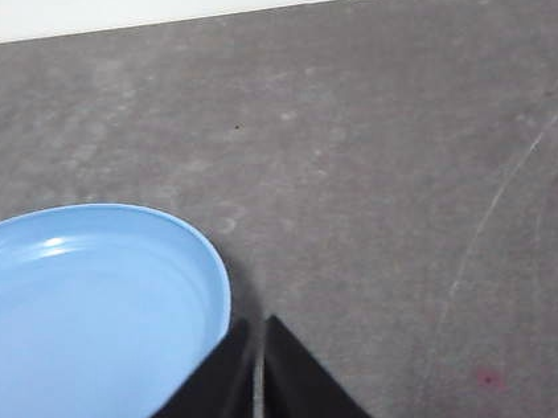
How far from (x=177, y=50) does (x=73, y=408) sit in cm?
43.9

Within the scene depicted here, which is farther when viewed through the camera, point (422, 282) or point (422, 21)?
point (422, 21)

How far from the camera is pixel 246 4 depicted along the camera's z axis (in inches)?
26.94

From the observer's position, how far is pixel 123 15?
2.279ft

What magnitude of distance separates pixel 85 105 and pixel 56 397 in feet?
1.093

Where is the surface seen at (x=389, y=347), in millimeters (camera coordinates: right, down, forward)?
(49, 61, 269)

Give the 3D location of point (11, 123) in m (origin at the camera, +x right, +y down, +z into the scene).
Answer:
(-0.240, -0.077, 0.525)

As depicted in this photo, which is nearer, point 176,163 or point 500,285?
point 500,285

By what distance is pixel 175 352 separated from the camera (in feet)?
0.901

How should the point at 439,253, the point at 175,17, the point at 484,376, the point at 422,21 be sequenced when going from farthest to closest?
the point at 175,17 > the point at 422,21 > the point at 439,253 > the point at 484,376

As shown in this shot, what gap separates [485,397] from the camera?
0.243 metres

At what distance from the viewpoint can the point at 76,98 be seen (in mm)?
551

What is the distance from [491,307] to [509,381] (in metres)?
0.042

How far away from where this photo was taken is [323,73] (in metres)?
0.523

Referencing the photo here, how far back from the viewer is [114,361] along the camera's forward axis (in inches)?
10.91

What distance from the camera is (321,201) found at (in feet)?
1.201

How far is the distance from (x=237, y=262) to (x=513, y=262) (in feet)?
0.467

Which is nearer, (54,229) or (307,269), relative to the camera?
(307,269)

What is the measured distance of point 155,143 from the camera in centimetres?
45.8

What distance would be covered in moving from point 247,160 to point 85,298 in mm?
154

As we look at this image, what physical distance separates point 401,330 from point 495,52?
1.064 feet

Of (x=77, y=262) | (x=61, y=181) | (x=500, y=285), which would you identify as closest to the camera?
(x=500, y=285)

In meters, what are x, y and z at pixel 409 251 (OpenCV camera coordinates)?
(0.069, 0.023, 0.319)
